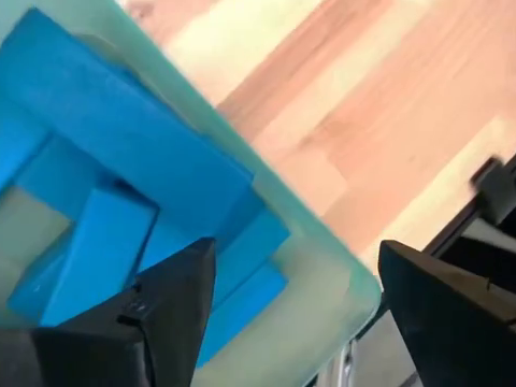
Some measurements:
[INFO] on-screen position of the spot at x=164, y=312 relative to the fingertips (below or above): below
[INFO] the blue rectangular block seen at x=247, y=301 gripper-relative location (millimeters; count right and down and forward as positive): [-20, 67, 69]
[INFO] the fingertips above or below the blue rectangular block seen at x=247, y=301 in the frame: above
